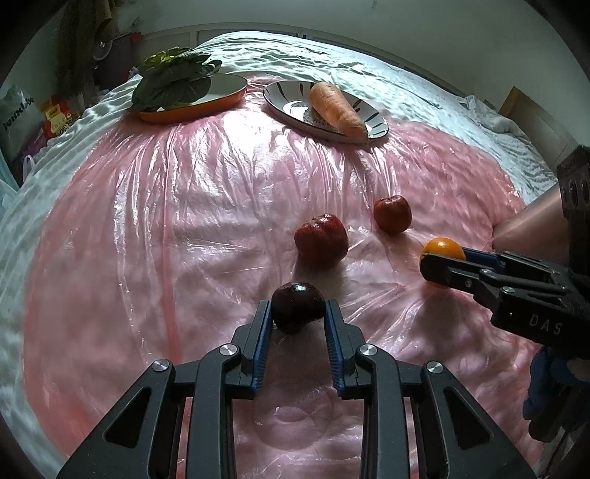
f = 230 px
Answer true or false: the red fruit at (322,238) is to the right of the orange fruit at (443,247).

false

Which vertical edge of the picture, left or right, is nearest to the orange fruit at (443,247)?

right

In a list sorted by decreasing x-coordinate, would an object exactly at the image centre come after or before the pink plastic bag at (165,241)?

before

